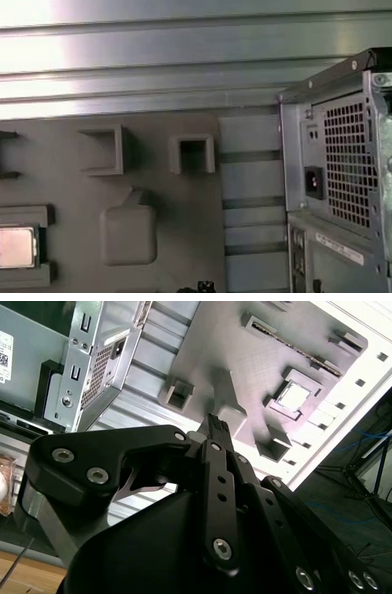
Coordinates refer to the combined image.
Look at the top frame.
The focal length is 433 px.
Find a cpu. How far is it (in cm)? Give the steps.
Pixel: (16, 246)
Edge pixels: (16, 226), (16, 268)
Apparent span = 268 - 226 = 42 px
Physical span ≈ 3.4 cm
Depth = focal length × physical span / apparent span = 433 × 3.4 / 42 = 35.1 cm
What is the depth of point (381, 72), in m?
0.21
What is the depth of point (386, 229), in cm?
20.2
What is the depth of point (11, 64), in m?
0.37
